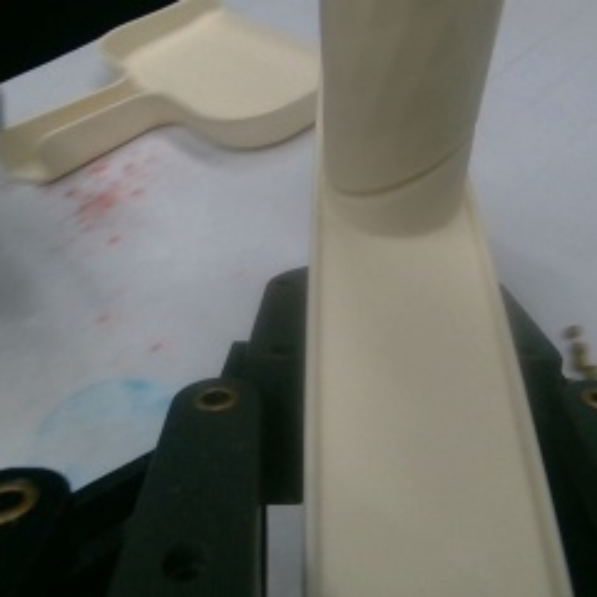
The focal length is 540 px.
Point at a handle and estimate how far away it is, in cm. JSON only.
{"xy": [53, 143], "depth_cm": 26.4}
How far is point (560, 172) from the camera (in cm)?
22.5
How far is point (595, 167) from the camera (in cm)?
22.5
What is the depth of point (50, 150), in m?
0.264
